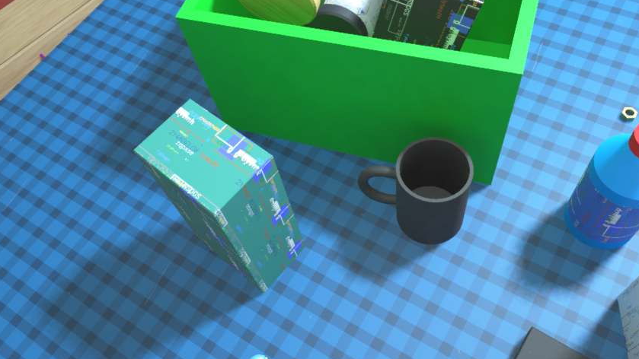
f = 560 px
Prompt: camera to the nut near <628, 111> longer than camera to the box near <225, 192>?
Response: yes

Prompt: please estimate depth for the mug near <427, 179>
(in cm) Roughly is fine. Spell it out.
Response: fifty-six centimetres

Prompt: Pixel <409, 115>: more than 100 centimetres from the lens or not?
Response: no

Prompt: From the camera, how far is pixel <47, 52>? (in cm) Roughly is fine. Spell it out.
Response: one hundred forty-nine centimetres

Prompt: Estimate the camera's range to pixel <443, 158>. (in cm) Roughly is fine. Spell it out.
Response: fifty-two centimetres

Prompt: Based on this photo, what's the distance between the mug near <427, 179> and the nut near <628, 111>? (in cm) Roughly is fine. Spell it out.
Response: twenty-three centimetres

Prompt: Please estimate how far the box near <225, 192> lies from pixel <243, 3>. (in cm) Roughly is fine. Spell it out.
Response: twenty-two centimetres

